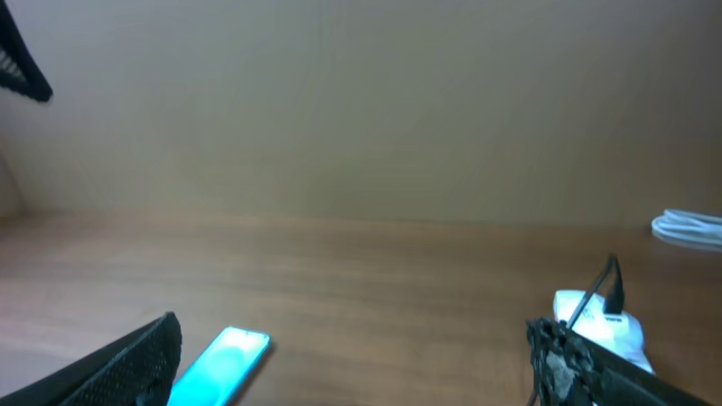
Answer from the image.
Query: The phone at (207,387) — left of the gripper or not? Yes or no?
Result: yes
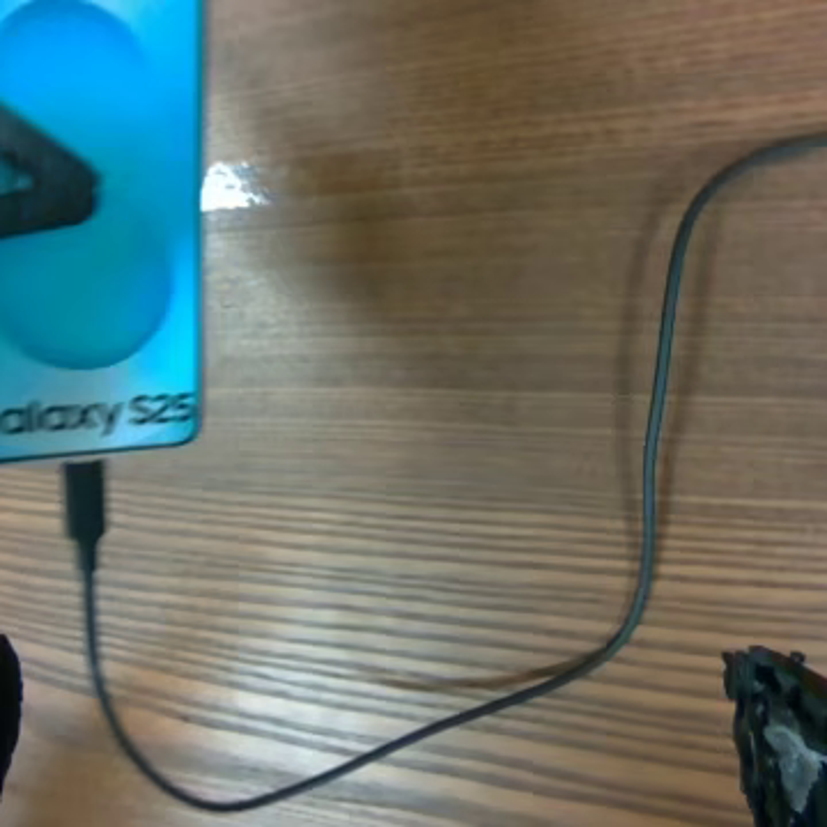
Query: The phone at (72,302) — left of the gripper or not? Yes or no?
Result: yes
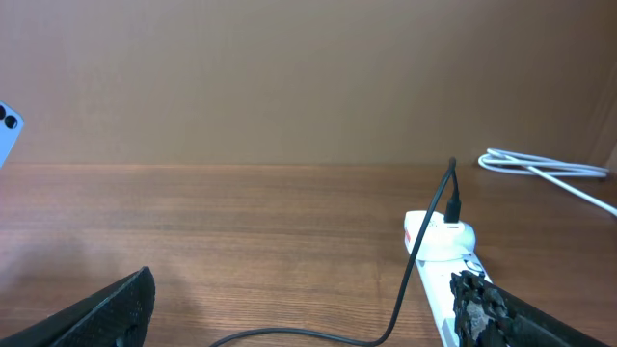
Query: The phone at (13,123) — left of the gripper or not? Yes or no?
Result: yes
